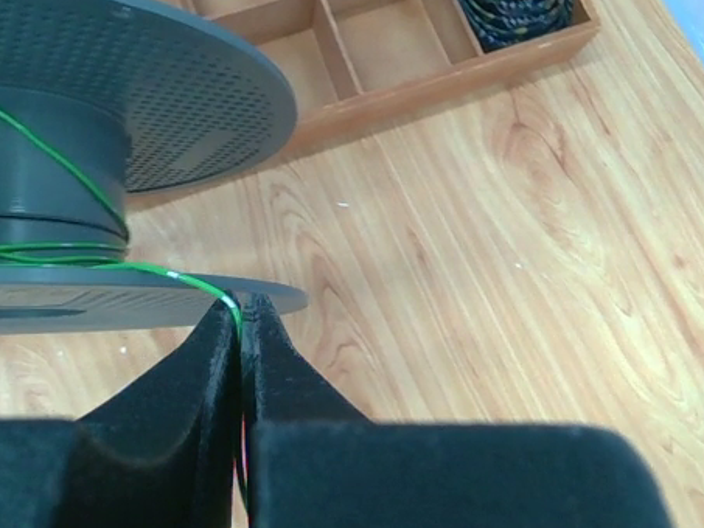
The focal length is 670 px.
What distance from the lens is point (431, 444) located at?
0.034 metres

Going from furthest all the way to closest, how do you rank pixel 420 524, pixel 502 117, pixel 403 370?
1. pixel 502 117
2. pixel 403 370
3. pixel 420 524

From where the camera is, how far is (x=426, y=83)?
0.434 metres

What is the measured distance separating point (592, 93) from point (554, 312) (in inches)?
6.51

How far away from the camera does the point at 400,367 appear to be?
1.468 ft

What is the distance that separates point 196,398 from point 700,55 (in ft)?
1.787

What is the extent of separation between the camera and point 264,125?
223 millimetres

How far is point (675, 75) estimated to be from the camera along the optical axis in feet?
1.689

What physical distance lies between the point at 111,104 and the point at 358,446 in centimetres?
18.5

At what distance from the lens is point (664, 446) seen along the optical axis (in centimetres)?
46.5

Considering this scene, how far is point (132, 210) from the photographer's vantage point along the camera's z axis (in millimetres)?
436

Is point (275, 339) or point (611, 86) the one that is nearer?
point (275, 339)

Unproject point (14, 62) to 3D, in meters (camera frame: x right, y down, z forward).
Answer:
(-0.088, -0.052, 0.162)

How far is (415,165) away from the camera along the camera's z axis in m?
0.473

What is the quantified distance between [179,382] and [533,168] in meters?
0.430

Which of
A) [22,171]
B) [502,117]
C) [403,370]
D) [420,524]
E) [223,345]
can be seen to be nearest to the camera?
[420,524]

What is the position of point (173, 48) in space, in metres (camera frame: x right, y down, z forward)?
(-0.046, -0.055, 0.164)

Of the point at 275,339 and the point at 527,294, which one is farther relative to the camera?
the point at 527,294

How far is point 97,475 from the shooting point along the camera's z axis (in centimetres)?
3.8

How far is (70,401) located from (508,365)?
0.933 feet

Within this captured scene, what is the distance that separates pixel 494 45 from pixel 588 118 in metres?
0.099

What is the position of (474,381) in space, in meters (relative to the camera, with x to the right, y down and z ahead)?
(0.078, 0.076, 0.453)

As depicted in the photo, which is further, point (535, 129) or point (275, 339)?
point (535, 129)
